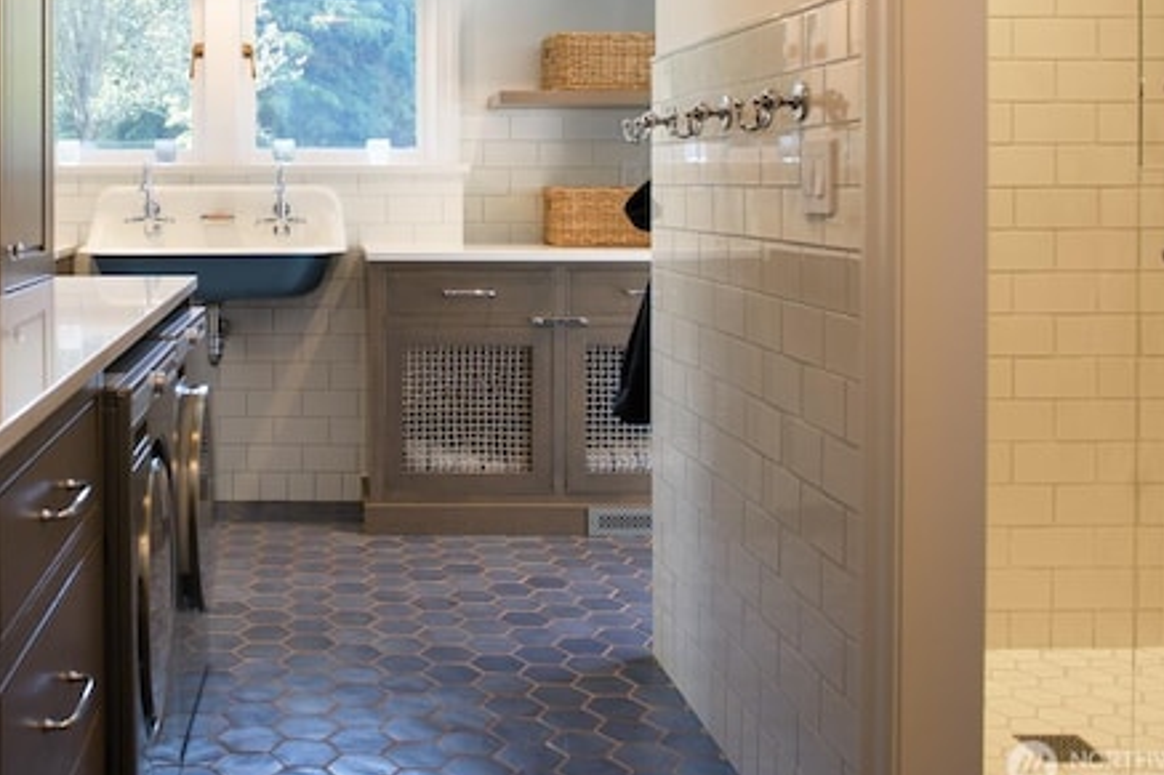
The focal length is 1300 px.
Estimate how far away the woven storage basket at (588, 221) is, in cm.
439.5
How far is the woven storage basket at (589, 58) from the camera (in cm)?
435.9
